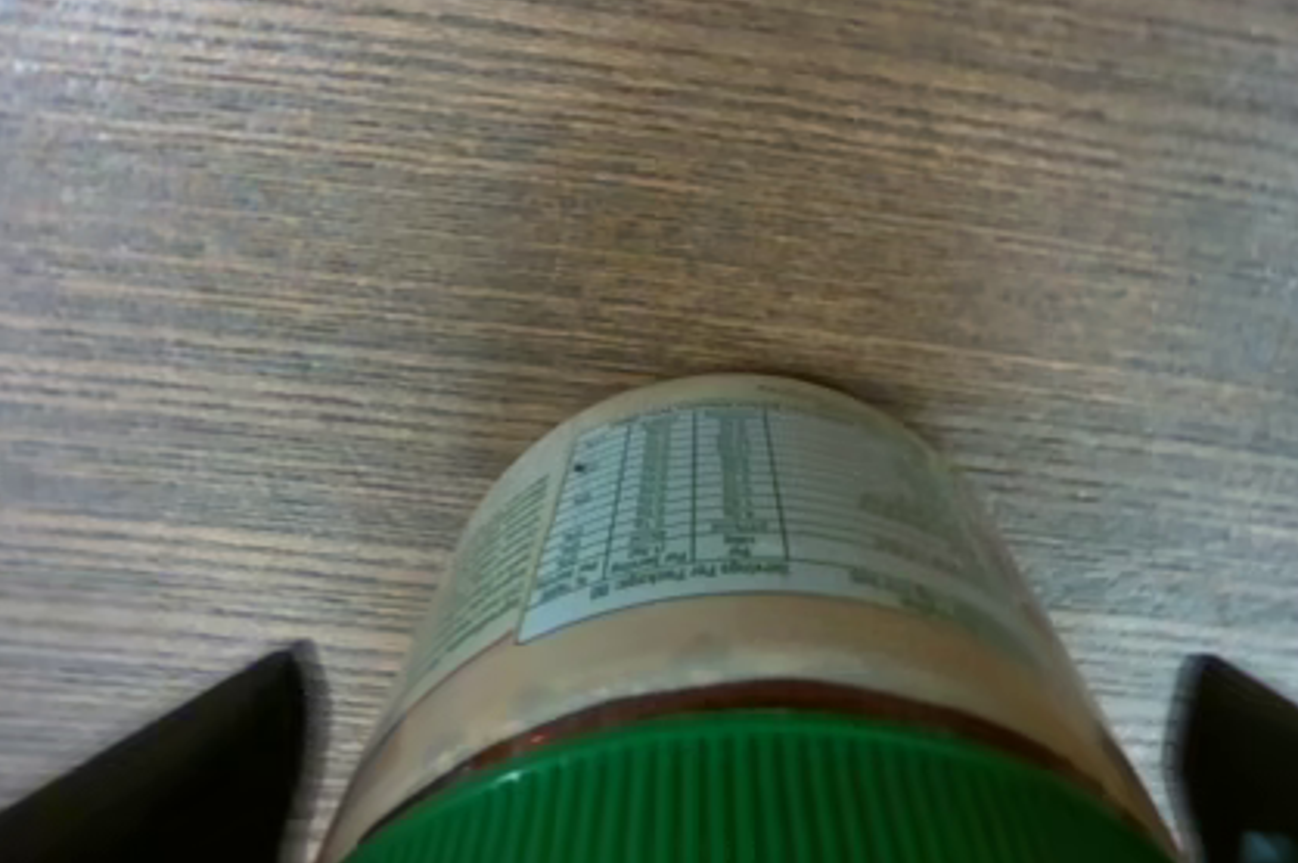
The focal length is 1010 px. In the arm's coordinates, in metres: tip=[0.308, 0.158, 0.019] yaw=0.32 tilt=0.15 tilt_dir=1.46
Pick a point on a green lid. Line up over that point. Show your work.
Green lid: at (725, 799)
Going straight down, the gripper lands at: (728, 543)
Offset right in the picture ≈ -0.003 m
Offset up in the picture ≈ 0.017 m, after correcting for the viewing angle (in raw pixels, the point is below the landing spot)
Picture right, in the arm's axes = (cos(yaw), sin(yaw)) = (cos(0.32), sin(0.32)) = (0.949, 0.315)
Picture up, in the arm's axes = (-sin(yaw), cos(yaw)) = (-0.315, 0.949)
Move = offset right * picture right + offset up * picture up = -0.003 * (0.949, 0.315) + 0.017 * (-0.315, 0.949) = (-0.008, 0.015) m
Target = tip + move = (0.308, 0.158) + (-0.008, 0.015) = (0.300, 0.173) m
Length of the move = sqrt((-0.008)^2 + 0.015^2) = 0.017 m
Lined up before moving (within 0.02 m)? 0.017 < 0.02, so yes
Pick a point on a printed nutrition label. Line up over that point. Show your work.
Printed nutrition label: at (731, 501)
Going straight down, the gripper lands at: (728, 543)
Offset right in the picture ≈ -0.002 m
Offset up in the picture ≈ 0.021 m
Picture right, in the arm's axes = (cos(yaw), sin(yaw)) = (cos(0.32), sin(0.32)) = (0.949, 0.315)
Picture up, in the arm's axes = (-sin(yaw), cos(yaw)) = (-0.315, 0.949)
Move = offset right * picture right + offset up * picture up = -0.002 * (0.949, 0.315) + 0.021 * (-0.315, 0.949) = (-0.009, 0.019) m
Target = tip + move = (0.308, 0.158) + (-0.009, 0.019) = (0.299, 0.177) m
Length of the move = sqrt((-0.009)^2 + 0.019^2) = 0.021 m
Lined up before moving (within 0.02 m)? 0.021 >= 0.02, so no
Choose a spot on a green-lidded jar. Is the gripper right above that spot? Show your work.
Green-lidded jar: at (743, 690)
Going straight down, the gripper lands at: (728, 543)
Offset right in the picture ≈ -0.001 m
Offset up in the picture ≈ 0.019 m, after correcting for the viewing angle (in raw pixels, the point is below the landing spot)
Picture right, in the arm's axes = (cos(yaw), sin(yaw)) = (cos(0.32), sin(0.32)) = (0.949, 0.315)
Picture up, in the arm's axes = (-sin(yaw), cos(yaw)) = (-0.315, 0.949)
Move = offset right * picture right + offset up * picture up = -0.001 * (0.949, 0.315) + 0.019 * (-0.315, 0.949) = (-0.007, 0.018) m
Target = tip + move = (0.308, 0.158) + (-0.007, 0.018) = (0.301, 0.176) m
Length of the move = sqrt((-0.007)^2 + 0.018^2) = 0.019 m
Lined up (within 0.02 m)? 0.019 < 0.02, so yes
